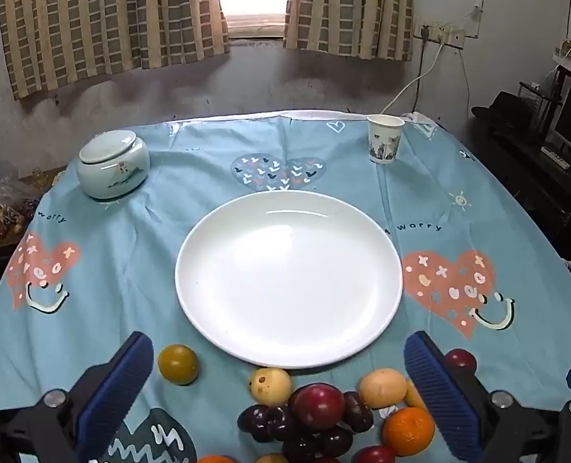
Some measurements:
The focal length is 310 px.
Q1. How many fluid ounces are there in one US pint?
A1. There are 16 US fluid ounces in one US pint.

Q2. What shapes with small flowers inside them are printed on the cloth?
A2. Hearts

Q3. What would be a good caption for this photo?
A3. A robot gripper reaches over assorted round fruits beside an empty white plate on a blue-covered table.

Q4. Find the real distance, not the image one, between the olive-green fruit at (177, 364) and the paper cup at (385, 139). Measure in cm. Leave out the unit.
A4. 49.6

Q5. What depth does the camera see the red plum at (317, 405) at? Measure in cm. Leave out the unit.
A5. 20.9

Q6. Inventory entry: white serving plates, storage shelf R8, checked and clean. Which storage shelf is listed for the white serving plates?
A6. The white serving plates are listed on shelf R8.

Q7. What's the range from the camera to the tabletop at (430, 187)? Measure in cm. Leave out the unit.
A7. 51.4

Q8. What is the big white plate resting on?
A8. It is resting on a table covered with a light blue printed cloth.

